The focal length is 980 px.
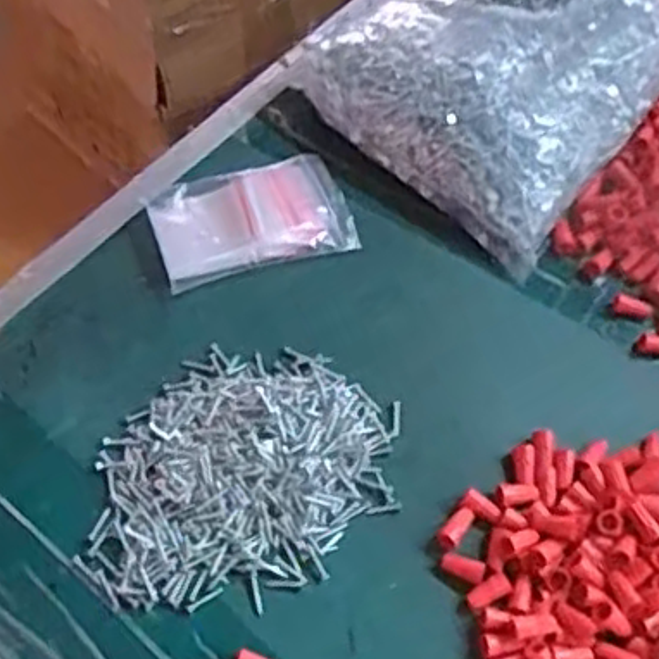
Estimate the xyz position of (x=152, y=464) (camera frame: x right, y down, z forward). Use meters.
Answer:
(-0.093, 0.071, 0.509)

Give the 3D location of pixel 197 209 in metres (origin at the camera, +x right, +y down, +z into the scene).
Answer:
(-0.081, -0.073, 0.599)

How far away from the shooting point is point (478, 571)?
19.62 inches

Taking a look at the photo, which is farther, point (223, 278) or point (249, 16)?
point (249, 16)

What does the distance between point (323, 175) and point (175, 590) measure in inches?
11.09

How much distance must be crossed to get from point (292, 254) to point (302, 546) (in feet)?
0.595

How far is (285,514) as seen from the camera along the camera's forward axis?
50.5cm

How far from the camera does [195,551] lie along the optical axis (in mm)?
492

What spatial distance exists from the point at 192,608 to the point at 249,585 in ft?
0.100

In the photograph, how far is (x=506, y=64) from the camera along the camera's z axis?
61.4 centimetres

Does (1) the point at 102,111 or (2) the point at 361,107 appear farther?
(1) the point at 102,111

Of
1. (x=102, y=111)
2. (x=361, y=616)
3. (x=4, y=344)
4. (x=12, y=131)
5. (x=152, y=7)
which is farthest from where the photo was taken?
(x=12, y=131)

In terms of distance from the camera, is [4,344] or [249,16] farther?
[249,16]

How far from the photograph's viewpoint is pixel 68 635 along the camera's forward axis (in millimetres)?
475

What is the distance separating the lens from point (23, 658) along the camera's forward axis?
0.468 metres

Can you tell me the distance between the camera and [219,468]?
50.7 cm

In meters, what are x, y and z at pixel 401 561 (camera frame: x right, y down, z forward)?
(0.037, 0.120, 0.502)

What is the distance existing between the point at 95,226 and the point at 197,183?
0.068 m

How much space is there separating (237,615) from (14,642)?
0.359ft

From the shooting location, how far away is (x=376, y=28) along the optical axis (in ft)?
2.117

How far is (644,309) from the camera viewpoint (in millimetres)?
596

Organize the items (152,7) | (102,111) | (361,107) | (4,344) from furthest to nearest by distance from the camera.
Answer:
(102,111) → (152,7) → (361,107) → (4,344)
